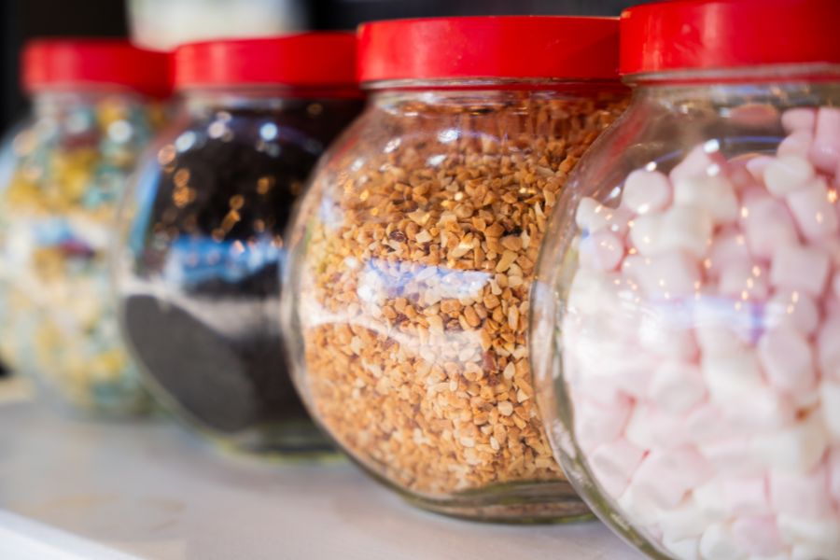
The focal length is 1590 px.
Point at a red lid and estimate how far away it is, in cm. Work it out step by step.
Position in the image: (489, 48)
Opposite edges: (358, 49), (616, 46)
Apparent size = sqrt((616 - 358)**2 + (49 - 46)**2) = 258 px
True size ~ 6.9 cm
Distance from the camera = focal length * true size / apparent size = 1590 * 6.9 / 258 = 42.5 cm
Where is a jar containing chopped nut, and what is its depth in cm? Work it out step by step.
Position in the image: (446, 256)
Opposite edges: (409, 495), (480, 21)
Apparent size = sqrt((480 - 409)**2 + (495 - 21)**2) = 479 px
True size ~ 13.2 cm
Distance from the camera = focal length * true size / apparent size = 1590 * 13.2 / 479 = 43.8 cm
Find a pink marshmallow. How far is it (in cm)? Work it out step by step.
Position in the image: (760, 412)
Opposite edges: (723, 415), (795, 408)
Apparent size = sqrt((795 - 723)**2 + (415 - 408)**2) = 72 px
True size ~ 1.7 cm
Distance from the camera = focal length * true size / apparent size = 1590 * 1.7 / 72 = 37.5 cm
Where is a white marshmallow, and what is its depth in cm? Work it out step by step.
Position in the image: (793, 445)
Opposite edges: (757, 456), (827, 435)
Apparent size = sqrt((827 - 757)**2 + (456 - 435)**2) = 73 px
True size ~ 1.7 cm
Distance from the camera = focal length * true size / apparent size = 1590 * 1.7 / 73 = 37.0 cm
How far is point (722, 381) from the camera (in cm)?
36.7
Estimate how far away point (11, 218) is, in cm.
58.2
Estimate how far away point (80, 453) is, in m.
0.549
